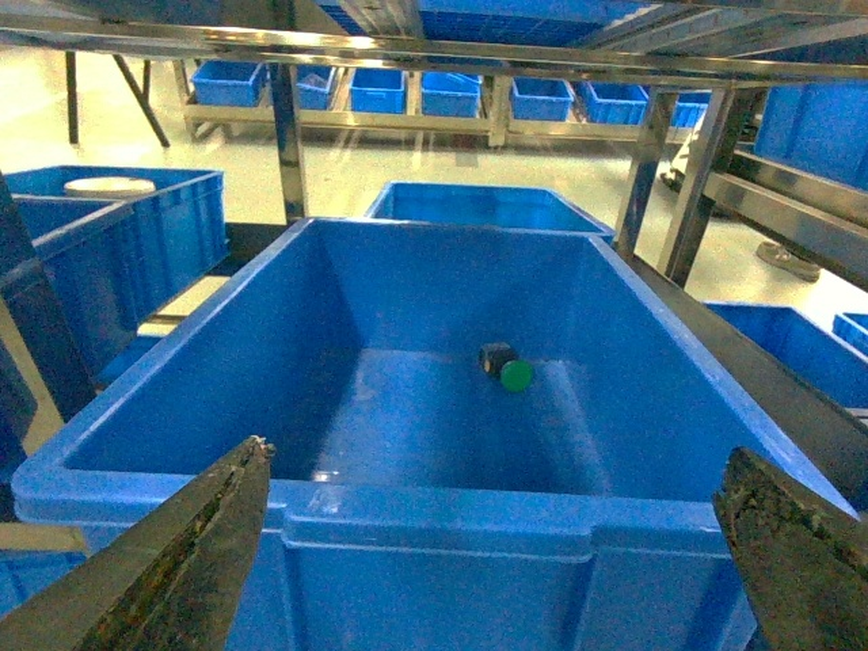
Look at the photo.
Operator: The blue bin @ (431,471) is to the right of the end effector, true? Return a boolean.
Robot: false
